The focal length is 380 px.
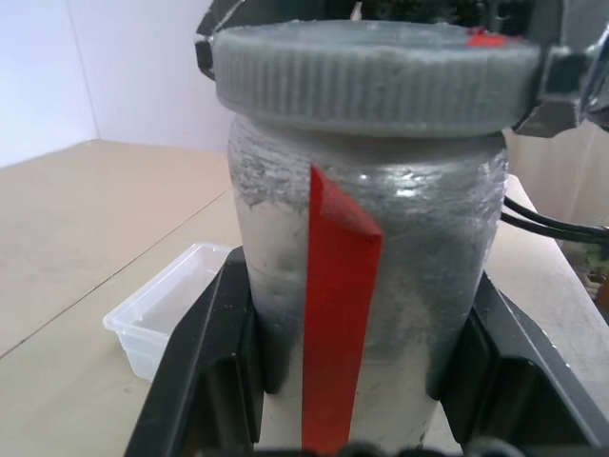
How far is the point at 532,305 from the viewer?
29.5 cm

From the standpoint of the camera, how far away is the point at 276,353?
0.224 ft

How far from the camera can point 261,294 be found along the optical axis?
6.5 centimetres

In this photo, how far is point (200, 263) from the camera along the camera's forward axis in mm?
297

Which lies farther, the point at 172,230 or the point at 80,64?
the point at 80,64

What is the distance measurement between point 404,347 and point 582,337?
27.5cm

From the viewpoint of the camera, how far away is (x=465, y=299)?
0.203 ft

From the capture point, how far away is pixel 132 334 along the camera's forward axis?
20.5cm

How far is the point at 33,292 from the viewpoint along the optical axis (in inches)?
11.89

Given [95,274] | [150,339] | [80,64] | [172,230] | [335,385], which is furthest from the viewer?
[80,64]

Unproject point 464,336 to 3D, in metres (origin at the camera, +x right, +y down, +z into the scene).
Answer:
(0.028, 0.019, 0.066)

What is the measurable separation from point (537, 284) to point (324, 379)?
0.325 m

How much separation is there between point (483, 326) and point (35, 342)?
29.3 cm

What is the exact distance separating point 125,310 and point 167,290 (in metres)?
0.048

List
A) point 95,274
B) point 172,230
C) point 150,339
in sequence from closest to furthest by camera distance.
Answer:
point 150,339 → point 95,274 → point 172,230

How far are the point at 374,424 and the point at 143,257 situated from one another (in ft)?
1.084

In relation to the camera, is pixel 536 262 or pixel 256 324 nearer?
pixel 256 324

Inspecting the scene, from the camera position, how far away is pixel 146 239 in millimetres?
387

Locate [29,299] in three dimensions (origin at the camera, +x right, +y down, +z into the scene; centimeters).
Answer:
(-22.1, 5.8, 29.4)

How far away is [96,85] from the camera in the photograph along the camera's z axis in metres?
0.774

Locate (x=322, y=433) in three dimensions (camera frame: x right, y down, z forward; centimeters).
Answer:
(0.3, 3.9, 6.9)

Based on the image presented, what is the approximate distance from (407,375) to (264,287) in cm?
2.9

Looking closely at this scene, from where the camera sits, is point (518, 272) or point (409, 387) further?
point (518, 272)
